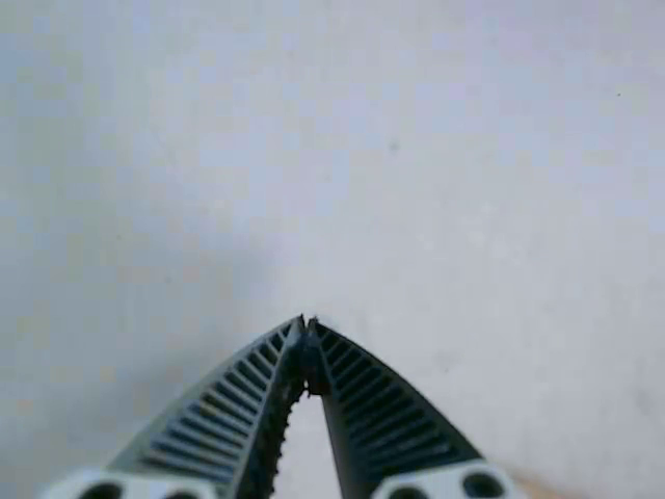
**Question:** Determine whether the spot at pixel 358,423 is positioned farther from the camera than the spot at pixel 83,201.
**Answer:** no

